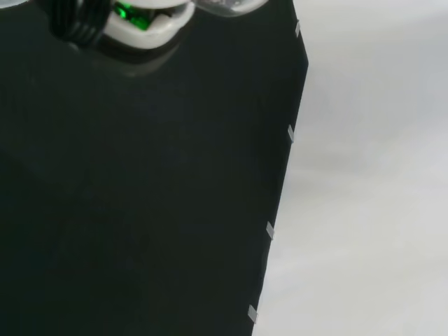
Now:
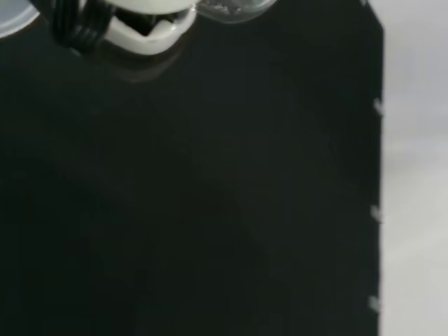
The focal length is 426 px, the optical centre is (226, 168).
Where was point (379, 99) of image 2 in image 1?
[291, 127]
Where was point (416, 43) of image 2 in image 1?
[333, 84]
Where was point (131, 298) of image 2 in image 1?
[32, 279]
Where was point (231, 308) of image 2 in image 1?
[128, 302]
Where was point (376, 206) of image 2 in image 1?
[271, 223]
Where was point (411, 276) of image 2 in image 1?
[288, 292]
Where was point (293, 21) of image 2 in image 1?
[237, 35]
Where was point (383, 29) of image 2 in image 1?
[306, 63]
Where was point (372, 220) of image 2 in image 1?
[266, 234]
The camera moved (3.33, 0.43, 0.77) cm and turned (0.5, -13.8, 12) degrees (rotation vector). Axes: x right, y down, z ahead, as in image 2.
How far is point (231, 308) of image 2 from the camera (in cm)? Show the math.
Same point in image 1: (128, 302)
Lens distortion: small
Without the rotation = (128, 302) rotated by (-0.5, 13.8, -12) degrees = (261, 310)
Disparity in x = 261 - 231 = 30 px
Pixels from centre = 261 - 226 = 35 px
Depth = (focal length * move right - pixels from centre * move ahead) / disparity = (426 * 3.33 - 35 * 0.77) / 30 = (1418.58 - 26.95) / 30 = 1391.63 / 30 = 46.4 cm
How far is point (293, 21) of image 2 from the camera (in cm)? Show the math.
Same point in image 1: (237, 35)
Lens distortion: small
Without the rotation = (237, 35) rotated by (-0.5, 13.8, -12) degrees = (313, 25)
Disparity in x = 313 - 293 = 20 px
Pixels from centre = 313 - 226 = 87 px
Depth = (focal length * move right - pixels from centre * move ahead) / disparity = (426 * 3.33 - 87 * 0.77) / 20 = (1418.58 - 66.99) / 20 = 1351.59 / 20 = 67.6 cm
